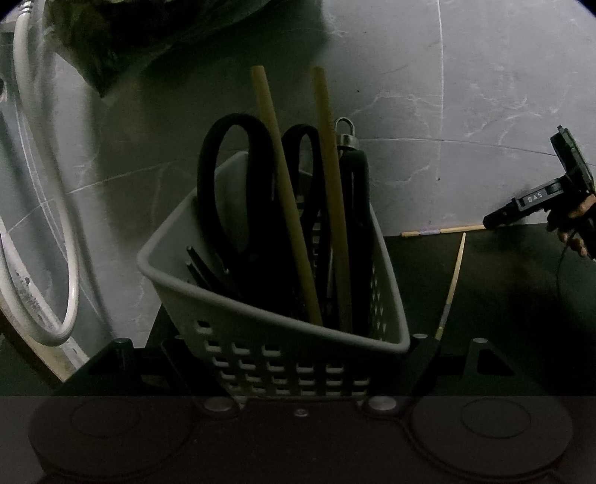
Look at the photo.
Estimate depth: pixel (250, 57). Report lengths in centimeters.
It's roughly 23.8 cm from the lens.

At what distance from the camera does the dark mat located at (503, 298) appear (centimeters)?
26.8 cm from the camera.

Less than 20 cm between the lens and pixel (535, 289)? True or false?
false

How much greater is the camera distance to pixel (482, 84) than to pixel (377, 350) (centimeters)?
About 17.2 cm.

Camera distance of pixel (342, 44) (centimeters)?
Looks like 23.6 cm.

